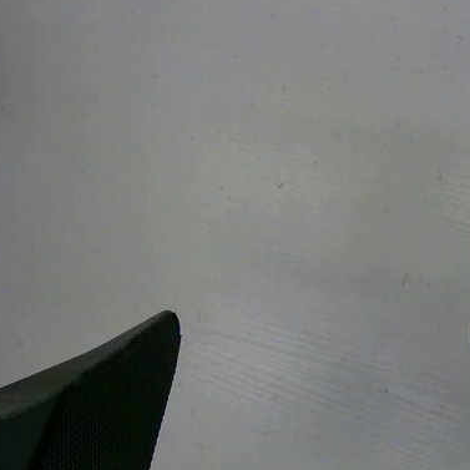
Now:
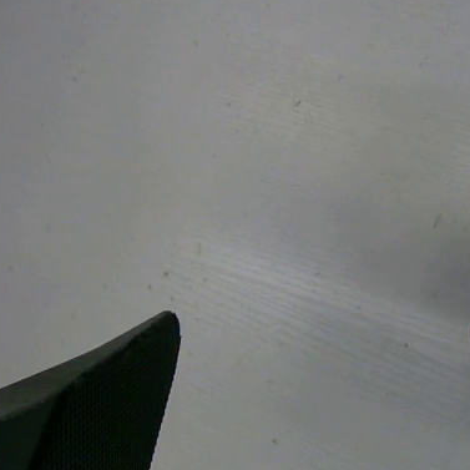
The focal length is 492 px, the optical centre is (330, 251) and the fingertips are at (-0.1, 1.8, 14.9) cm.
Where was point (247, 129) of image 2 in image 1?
[240, 202]
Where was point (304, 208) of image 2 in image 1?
[291, 273]
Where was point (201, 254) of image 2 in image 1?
[200, 321]
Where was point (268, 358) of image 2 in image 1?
[263, 411]
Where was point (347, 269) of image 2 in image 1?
[330, 326]
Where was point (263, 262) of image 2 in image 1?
[256, 324]
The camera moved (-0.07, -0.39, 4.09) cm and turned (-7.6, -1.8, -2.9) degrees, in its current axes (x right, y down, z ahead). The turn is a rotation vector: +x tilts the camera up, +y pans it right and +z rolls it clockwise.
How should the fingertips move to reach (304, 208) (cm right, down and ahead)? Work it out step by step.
Same point in image 1: (291, 273)
Lens distortion: small
With the camera's turn undone = (291, 273) rotated by (7.6, 1.8, 2.9) degrees = (307, 206)
Disparity in x = 307 - 304 = 3 px, too small to triangulate
Depth ≈ 27.5 cm
Right of the camera = (x - centre x) · depth / focal length = (304 - 330) · 27.5 / 492 = -1.5 cm
Down from the camera = (y - centre y) · depth / focal length = (208 - 251) · 27.5 / 492 = -2.4 cm
Offset = (right, down, depth) - fingertips = (-1.5, -2.4, 27.5) - (-0.1, 1.8, 14.9) = (-1.4, -4.2, 12.6) cm
Between the fingers? no
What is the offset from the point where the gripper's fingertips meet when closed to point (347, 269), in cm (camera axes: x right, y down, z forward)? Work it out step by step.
Same point in image 1: (330, 326)
Lens distortion: small
With the camera's turn undone = (330, 326) rotated by (7.6, 1.8, 2.9) degrees = (343, 260)
Disparity in y = 260 - 269 = -9 px, too small to triangulate
Depth ≈ 27.0 cm
Right of the camera = (x - centre x) · depth / focal length = (347 - 330) · 27.0 / 492 = 0.9 cm
Down from the camera = (y - centre y) · depth / focal length = (269 - 251) · 27.0 / 492 = 1.0 cm
Offset = (right, down, depth) - fingertips = (0.9, 1.0, 27.0) - (-0.1, 1.8, 14.9) = (1.0, -0.8, 12.1) cm
Between the fingers? no
